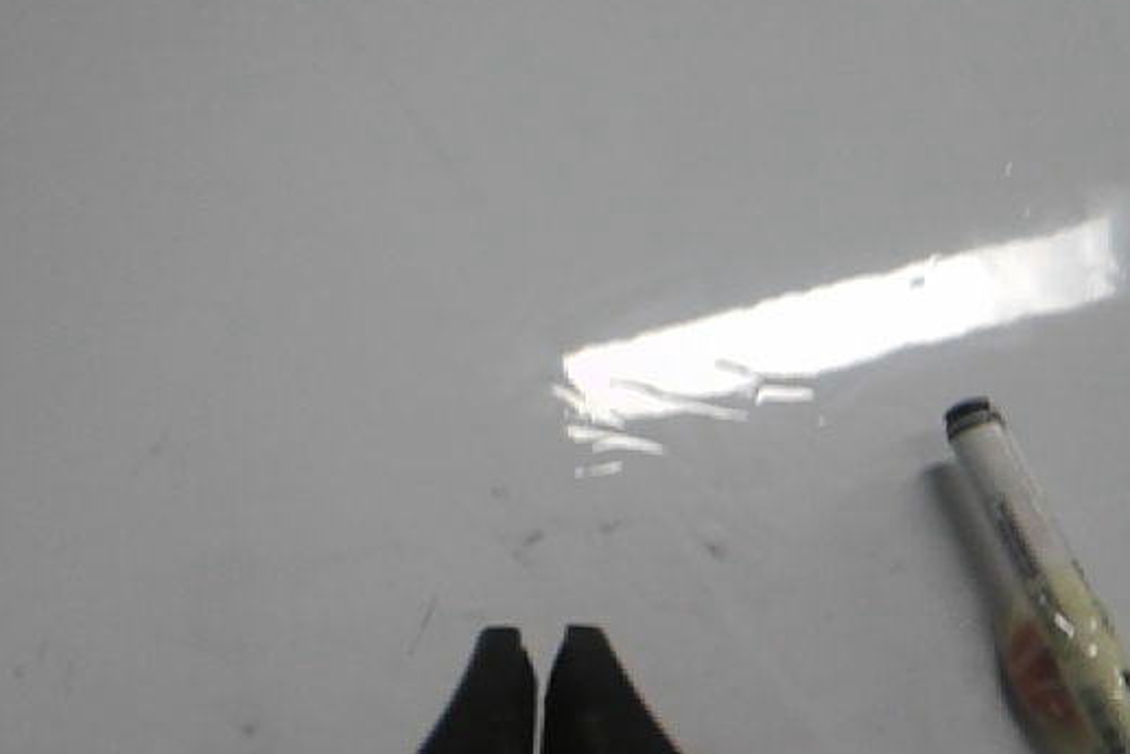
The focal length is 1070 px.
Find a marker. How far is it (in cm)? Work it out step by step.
Location: (1072, 676)
Edge pixels: (1024, 705), (1123, 654)
Size in the image = sqrt((1123 - 1024)^2 + (705 - 654)^2) = 111 px
Real size ≈ 2.7 cm
Depth = focal length * real size / size in the image = 1070 * 2.7 / 111 = 26.0 cm
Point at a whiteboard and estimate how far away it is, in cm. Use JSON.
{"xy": [344, 298], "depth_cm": 34.2}
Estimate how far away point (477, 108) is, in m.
0.377
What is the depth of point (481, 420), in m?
0.318
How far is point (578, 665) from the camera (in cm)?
10.4
